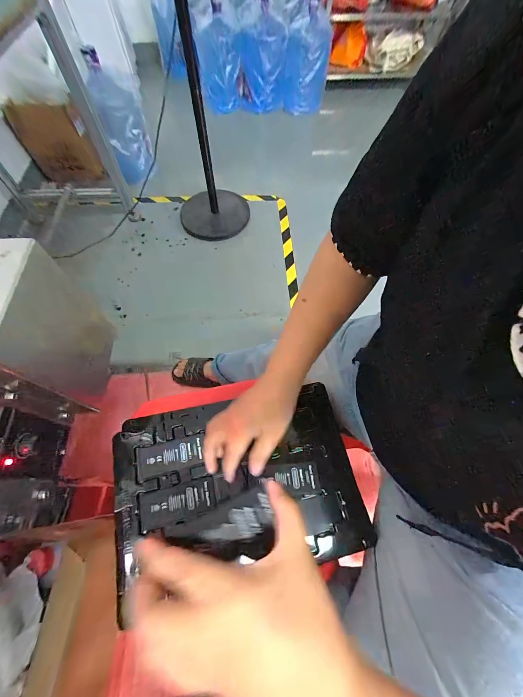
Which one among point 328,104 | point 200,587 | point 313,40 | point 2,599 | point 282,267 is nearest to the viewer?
point 200,587

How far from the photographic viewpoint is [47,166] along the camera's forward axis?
1564 millimetres

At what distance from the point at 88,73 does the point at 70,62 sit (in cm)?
19.2

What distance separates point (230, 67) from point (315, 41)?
1.623 ft

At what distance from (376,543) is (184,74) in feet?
7.279

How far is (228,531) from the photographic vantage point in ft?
0.727

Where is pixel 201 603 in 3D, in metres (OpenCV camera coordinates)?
(-0.035, 0.150, 0.164)

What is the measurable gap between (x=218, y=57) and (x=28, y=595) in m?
2.101

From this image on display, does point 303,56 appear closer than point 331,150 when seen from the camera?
Yes

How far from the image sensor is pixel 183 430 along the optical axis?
0.426 meters

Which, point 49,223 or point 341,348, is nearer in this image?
point 341,348

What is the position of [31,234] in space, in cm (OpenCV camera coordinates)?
(-118.8, -59.0, 142.2)

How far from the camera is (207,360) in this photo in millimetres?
974

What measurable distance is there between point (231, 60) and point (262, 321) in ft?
4.653

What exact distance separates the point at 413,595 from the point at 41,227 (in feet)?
6.371

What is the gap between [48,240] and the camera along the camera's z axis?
1.500 m

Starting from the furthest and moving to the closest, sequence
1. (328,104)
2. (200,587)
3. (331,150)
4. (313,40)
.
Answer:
(331,150) > (328,104) > (313,40) > (200,587)

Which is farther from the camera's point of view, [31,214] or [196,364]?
[31,214]

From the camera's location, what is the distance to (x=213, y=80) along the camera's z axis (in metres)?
1.472

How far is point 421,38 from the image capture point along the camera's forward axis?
5.834 feet

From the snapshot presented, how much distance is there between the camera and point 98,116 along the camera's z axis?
123.3 centimetres

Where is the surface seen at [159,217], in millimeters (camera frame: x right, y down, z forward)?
(-511, -656, 1384)

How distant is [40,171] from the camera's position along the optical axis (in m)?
1.593
